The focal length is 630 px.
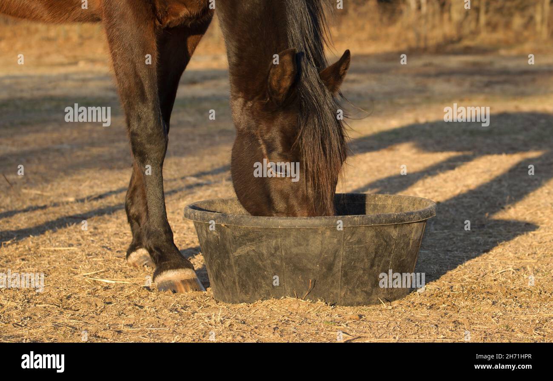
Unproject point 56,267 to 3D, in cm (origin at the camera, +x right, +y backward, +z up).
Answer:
(-144, -412, -51)

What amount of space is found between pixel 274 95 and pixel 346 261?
90cm

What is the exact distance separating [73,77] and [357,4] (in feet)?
48.0

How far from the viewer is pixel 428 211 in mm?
3254

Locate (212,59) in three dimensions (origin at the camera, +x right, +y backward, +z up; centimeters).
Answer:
(-208, -2034, 425)

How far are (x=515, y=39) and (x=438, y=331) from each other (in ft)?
78.3

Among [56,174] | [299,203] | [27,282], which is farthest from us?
[56,174]

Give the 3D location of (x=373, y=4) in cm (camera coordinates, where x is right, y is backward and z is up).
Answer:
(396, -2564, 762)

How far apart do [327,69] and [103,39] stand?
4.93 feet

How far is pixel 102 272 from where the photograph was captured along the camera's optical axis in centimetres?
405

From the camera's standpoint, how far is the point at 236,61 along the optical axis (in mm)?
3348

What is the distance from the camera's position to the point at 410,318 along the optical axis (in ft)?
10.1

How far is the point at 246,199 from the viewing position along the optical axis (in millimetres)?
3340

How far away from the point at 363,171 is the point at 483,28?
2070cm

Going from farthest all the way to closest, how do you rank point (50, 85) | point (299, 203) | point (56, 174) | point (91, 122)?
point (50, 85) > point (91, 122) > point (56, 174) > point (299, 203)

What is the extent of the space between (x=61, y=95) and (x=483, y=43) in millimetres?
16909

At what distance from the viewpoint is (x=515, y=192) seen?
626 centimetres

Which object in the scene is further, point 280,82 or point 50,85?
point 50,85

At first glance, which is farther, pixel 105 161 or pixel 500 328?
pixel 105 161

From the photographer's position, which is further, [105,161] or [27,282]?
[105,161]

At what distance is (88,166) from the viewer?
775 centimetres

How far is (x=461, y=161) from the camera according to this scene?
7770 millimetres

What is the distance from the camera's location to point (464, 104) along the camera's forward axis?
12086 millimetres
